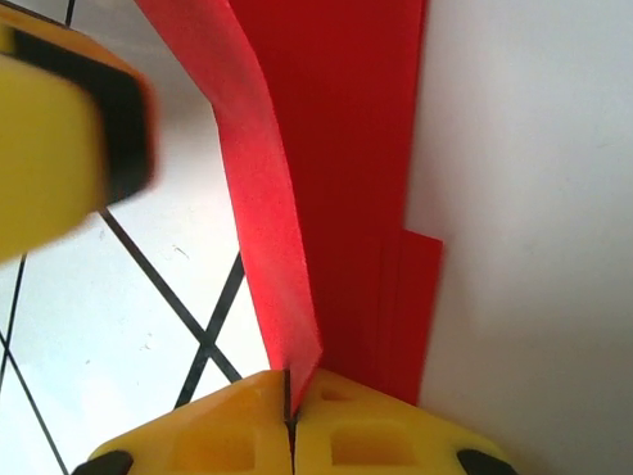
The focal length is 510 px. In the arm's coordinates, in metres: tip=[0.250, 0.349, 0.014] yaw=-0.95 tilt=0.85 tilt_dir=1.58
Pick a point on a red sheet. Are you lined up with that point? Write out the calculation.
Red sheet: pixel (286, 0)
Where the gripper would land if it went straight down: (308, 391)
Gap right in the picture ≈ 0.010 m (as if seen from straight overhead; perspective puts the point's pixel left of the landing spot)
Gap up in the picture ≈ 0.066 m
Picture right, in the arm's axes = (cos(yaw), sin(yaw)) = (cos(-0.95), sin(-0.95)) = (0.582, -0.813)
Picture up, in the arm's axes = (-sin(yaw), cos(yaw)) = (0.813, 0.582)
Move = gap right × picture right + gap up × picture up = 0.010 × (0.582, -0.813) + 0.066 × (0.813, 0.582) = (0.059, 0.030) m
Goal = tip + move = (0.250, 0.349) + (0.059, 0.030) = (0.309, 0.379) m
Distance to move = √(0.059² + 0.030²) = 0.066 m
Lined up (within 0.02 m)? 0.066 ≥ 0.02, so no
